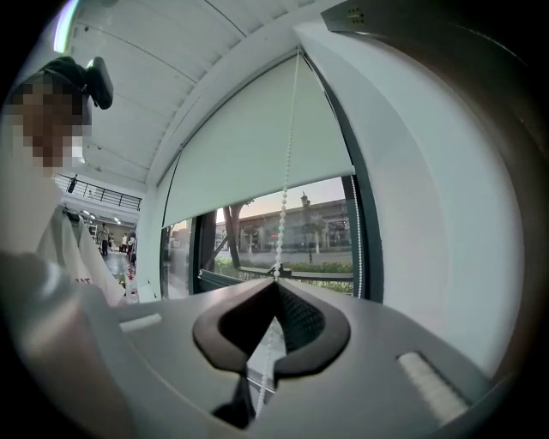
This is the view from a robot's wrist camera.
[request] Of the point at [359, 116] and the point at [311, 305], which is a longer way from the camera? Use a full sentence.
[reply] In this photo, of the point at [359, 116] and the point at [311, 305], the more distant one is the point at [359, 116].
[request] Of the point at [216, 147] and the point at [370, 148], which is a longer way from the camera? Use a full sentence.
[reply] In this photo, of the point at [216, 147] and the point at [370, 148], the more distant one is the point at [216, 147].
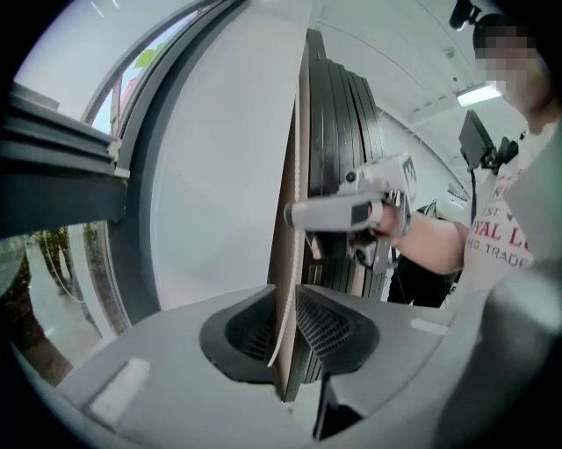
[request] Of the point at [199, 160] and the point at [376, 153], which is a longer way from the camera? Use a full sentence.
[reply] In this photo, of the point at [199, 160] and the point at [376, 153], the more distant one is the point at [376, 153].
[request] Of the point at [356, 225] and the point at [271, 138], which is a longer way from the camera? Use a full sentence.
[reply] In this photo, of the point at [356, 225] and the point at [271, 138], the more distant one is the point at [271, 138].
